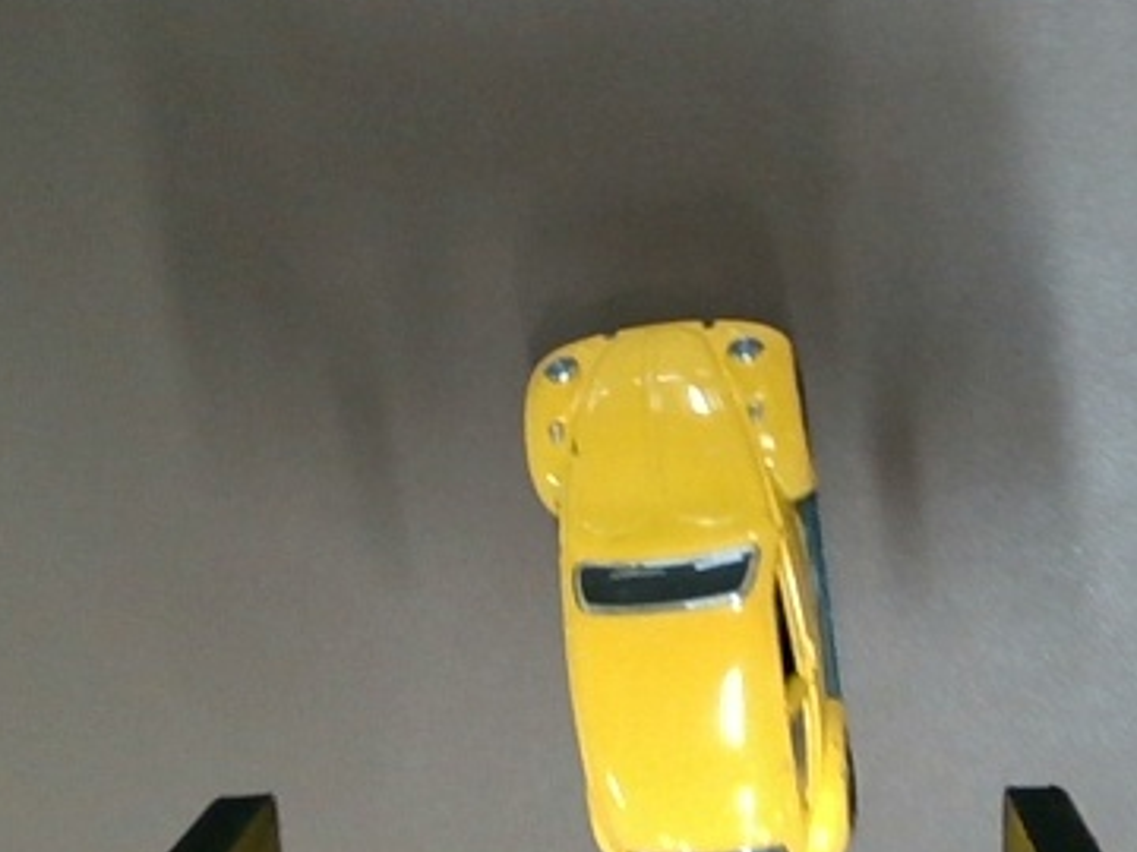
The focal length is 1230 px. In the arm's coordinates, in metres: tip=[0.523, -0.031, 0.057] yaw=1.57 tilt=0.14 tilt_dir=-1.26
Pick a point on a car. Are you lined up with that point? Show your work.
Car: pixel (686, 610)
Going straight down, the gripper lands at: (670, 742)
Gap right in the picture ≈ 0.003 m
Gap up in the picture ≈ 0.021 m
Picture right, in the arm's axes = (cos(yaw), sin(yaw)) = (cos(1.57), sin(1.57)) = (0.001, 1.000)
Picture up, in the arm's axes = (-sin(yaw), cos(yaw)) = (-1.000, 0.001)
Move = gap right × picture right + gap up × picture up = 0.003 × (0.001, 1.000) + 0.021 × (-1.000, 0.001) = (-0.021, 0.003) m
Target = tip + move = (0.523, -0.031) + (-0.021, 0.003) = (0.502, -0.028) m
Distance to move = √((-0.021)² + 0.003²) = 0.021 m
Lined up (within 0.02 m)? 0.021 ≥ 0.02, so no
